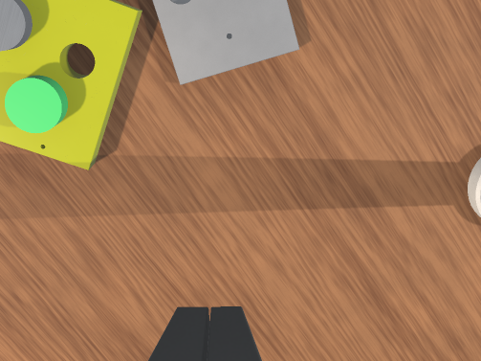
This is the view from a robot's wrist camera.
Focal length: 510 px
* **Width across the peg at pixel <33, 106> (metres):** 0.048 metres
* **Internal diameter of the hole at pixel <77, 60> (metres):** 0.030 metres
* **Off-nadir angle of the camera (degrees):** 19 degrees
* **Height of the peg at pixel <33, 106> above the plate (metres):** 0.017 metres
